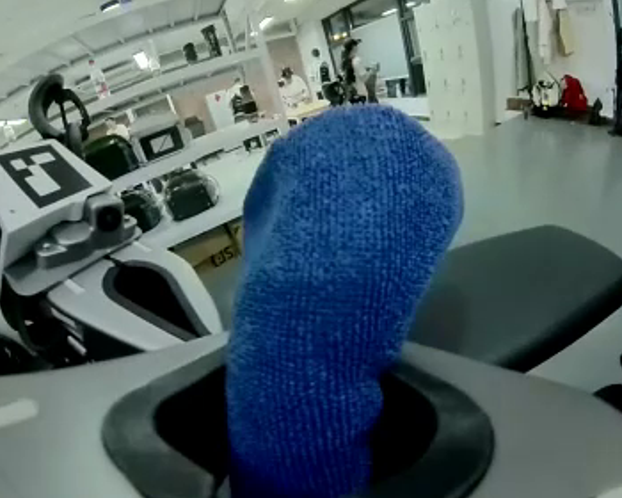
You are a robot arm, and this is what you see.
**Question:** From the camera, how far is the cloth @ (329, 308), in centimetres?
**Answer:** 6.9 centimetres

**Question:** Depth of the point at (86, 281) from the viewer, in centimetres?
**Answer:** 13.6 centimetres

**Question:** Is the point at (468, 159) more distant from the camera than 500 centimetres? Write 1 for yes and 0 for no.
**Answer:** 0

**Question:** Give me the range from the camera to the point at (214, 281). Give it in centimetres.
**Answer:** 150.7 centimetres

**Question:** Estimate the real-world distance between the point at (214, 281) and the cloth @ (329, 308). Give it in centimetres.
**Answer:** 155.3 centimetres

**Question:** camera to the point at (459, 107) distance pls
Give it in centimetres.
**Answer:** 284.3 centimetres

